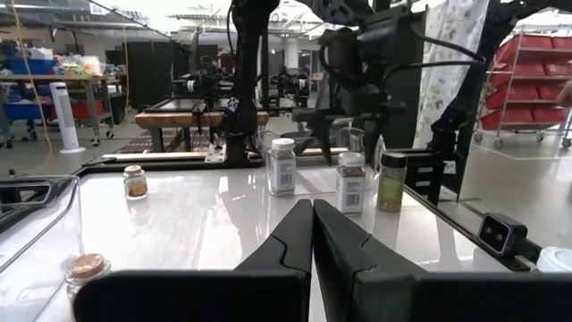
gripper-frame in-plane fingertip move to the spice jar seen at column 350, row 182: Right by 9.9 centimeters; down by 15.1 centimeters
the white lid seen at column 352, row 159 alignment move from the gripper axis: Right by 10.0 centimeters; down by 10.9 centimeters
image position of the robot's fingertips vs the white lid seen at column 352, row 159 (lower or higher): Lower
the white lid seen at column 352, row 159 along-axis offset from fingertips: 37.7 centimeters
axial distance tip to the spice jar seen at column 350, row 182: 37.2 centimeters
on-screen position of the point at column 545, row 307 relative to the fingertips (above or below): Below
